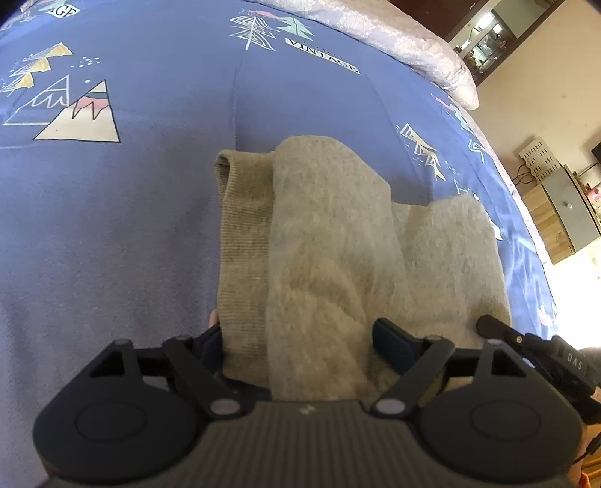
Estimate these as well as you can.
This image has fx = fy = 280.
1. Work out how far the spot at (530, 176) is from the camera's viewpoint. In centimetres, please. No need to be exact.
Looks like 125 cm.
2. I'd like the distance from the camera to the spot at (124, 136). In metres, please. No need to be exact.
Estimated at 0.17 m.
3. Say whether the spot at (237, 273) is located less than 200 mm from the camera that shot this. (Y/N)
Y
